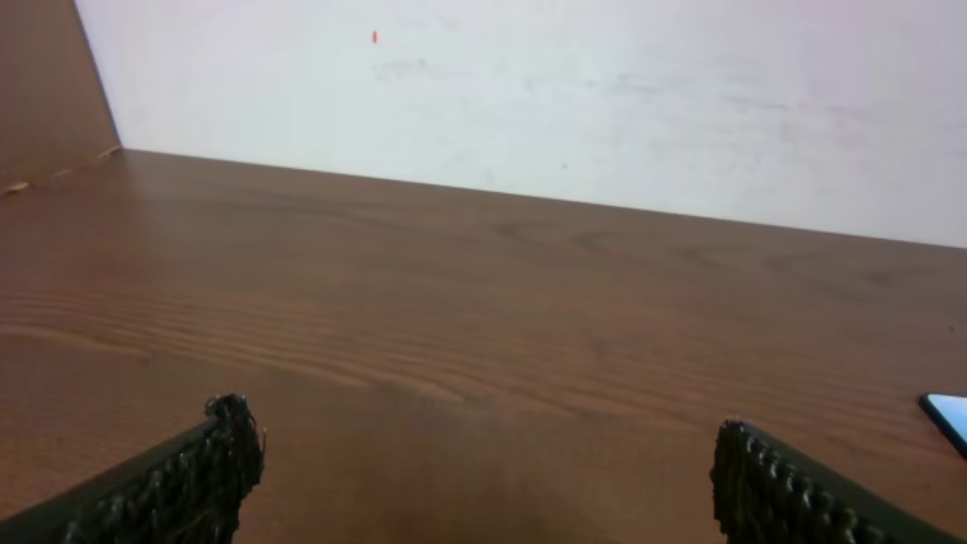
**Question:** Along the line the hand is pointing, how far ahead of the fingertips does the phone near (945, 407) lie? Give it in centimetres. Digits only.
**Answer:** 19.6

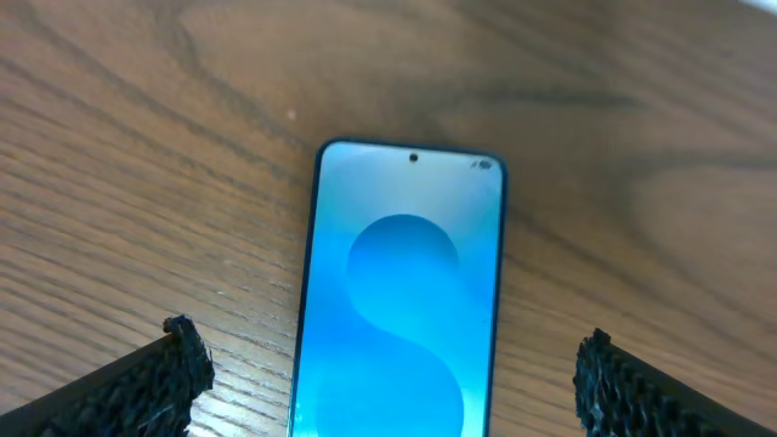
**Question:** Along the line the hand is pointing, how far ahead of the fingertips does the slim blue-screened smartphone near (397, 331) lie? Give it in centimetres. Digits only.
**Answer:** 4.2

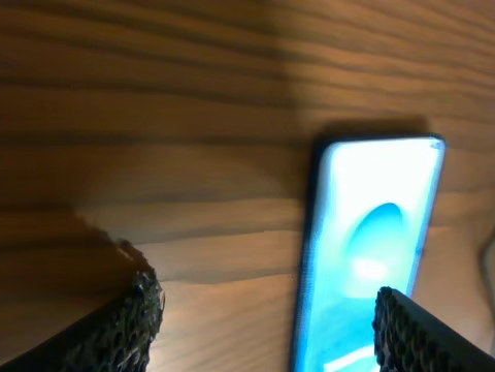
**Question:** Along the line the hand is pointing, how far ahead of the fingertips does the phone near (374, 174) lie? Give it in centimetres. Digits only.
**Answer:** 4.5

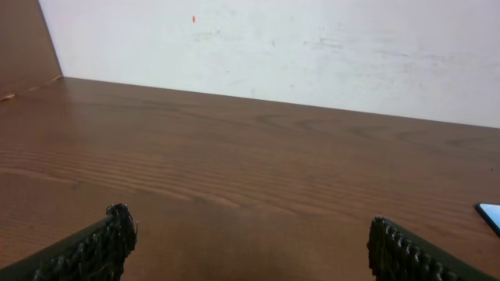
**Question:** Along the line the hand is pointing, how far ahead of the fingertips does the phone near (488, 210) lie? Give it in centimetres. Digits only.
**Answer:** 19.6

